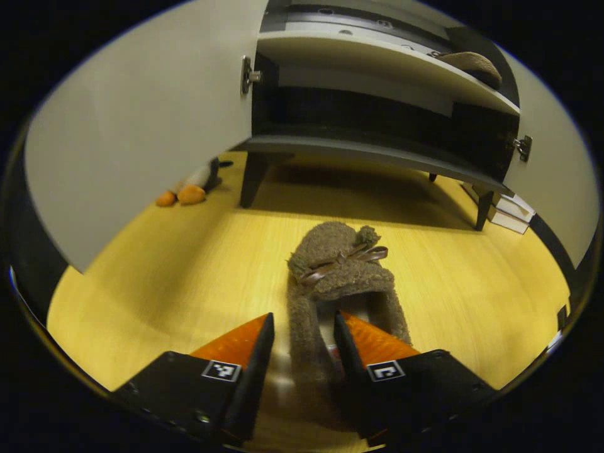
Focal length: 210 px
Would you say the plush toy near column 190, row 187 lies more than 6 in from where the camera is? Yes.
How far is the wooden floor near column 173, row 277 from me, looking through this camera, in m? About 0.240 m.
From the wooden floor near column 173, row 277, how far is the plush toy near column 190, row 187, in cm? About 23.6 cm.
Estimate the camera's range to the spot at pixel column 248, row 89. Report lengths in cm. About 20.9 cm.
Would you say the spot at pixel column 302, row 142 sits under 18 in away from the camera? Yes.
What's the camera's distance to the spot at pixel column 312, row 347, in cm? About 12.4 cm.
